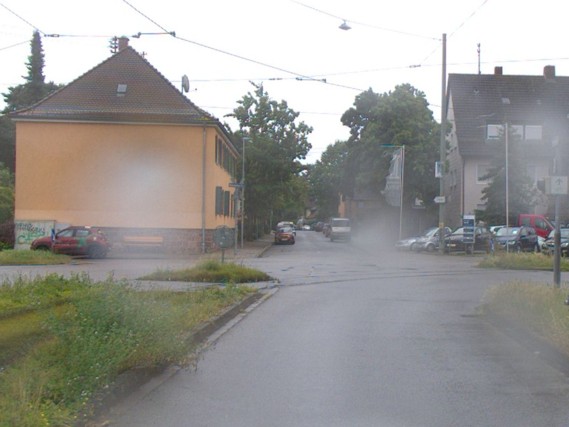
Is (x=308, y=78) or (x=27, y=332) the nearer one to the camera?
(x=27, y=332)

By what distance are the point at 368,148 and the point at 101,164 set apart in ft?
77.1

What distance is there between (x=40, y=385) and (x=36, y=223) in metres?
42.1

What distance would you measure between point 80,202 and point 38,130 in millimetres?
4259

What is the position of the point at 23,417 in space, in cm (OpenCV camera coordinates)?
(-182, 137, 646)

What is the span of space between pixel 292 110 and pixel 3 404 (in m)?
65.7

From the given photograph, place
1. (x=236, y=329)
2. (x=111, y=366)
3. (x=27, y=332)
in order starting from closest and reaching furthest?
(x=111, y=366) → (x=27, y=332) → (x=236, y=329)

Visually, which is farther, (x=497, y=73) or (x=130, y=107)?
(x=497, y=73)

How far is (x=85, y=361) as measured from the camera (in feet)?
24.5

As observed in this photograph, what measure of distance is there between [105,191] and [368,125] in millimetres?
25841

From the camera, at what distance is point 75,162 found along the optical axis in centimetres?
4866

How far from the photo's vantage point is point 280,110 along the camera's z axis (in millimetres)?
72327

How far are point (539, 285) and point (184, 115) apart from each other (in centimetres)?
3495

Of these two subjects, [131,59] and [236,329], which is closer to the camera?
[236,329]

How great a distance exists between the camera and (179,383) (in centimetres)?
896

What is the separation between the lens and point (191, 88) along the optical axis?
52.4 meters

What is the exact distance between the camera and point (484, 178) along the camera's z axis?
6391 centimetres

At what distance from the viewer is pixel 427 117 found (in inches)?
2594

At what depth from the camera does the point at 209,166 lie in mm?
48613

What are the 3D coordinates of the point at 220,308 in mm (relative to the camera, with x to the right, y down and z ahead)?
(-1081, 1534, 15346)

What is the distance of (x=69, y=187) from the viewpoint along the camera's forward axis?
48.7m

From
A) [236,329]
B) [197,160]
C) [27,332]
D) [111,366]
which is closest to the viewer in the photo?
[111,366]

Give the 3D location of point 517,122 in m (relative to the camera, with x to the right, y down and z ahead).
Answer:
(18.06, -6.75, 68.40)
